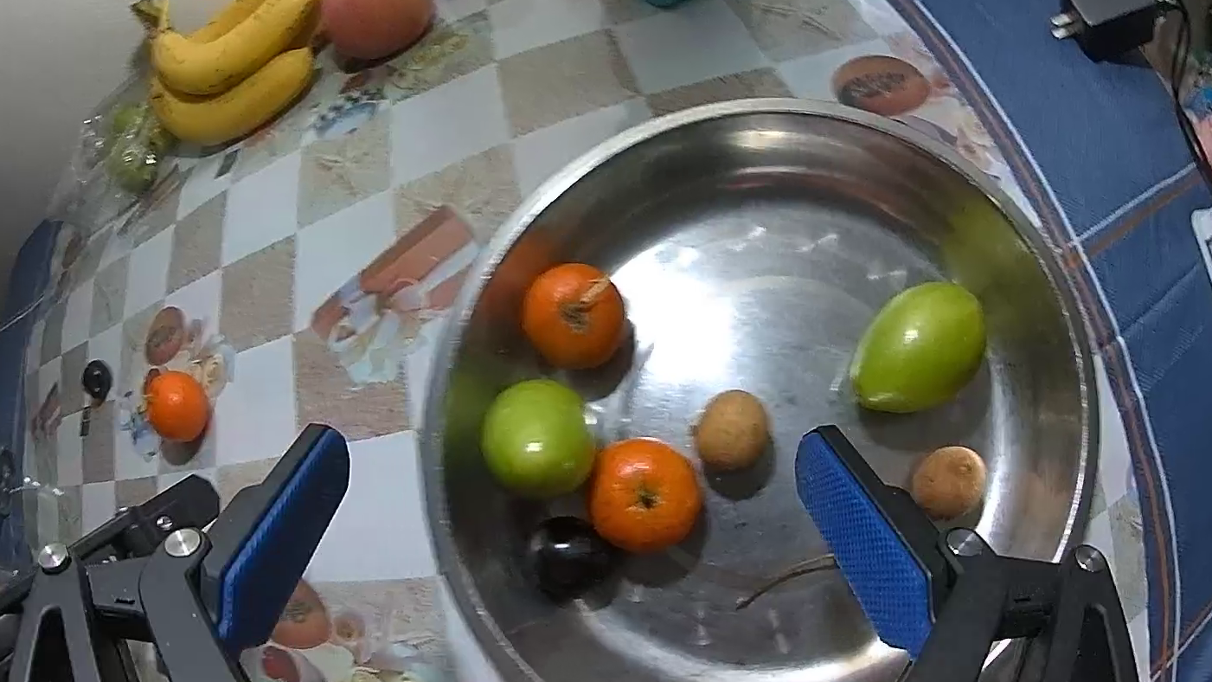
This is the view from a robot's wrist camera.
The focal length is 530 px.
[INFO] object width the green apple at <539, 446> (cm): 3.1
[INFO] the steel bowl distance from viewpoint (cm): 19.9
